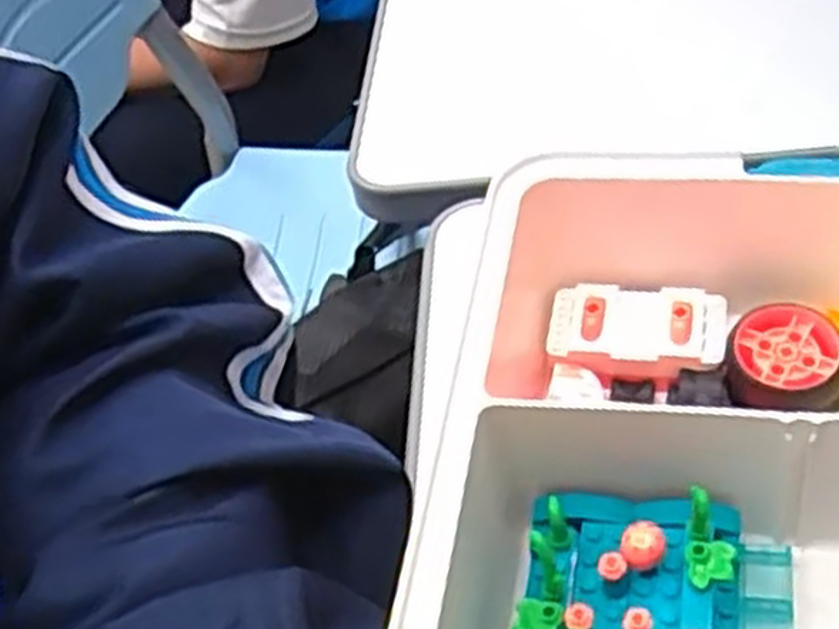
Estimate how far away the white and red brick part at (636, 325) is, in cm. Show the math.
Endpoints: (549, 321), (728, 330)
True size ≈ 6.4 cm
Size in pixels = √((728 - 549)² + (330 - 321)²) = 179 px
Focal length ≈ 1060 px
Depth = focal length × true size / size in pixels = 1060 × 6.4 / 179 = 37.9 cm
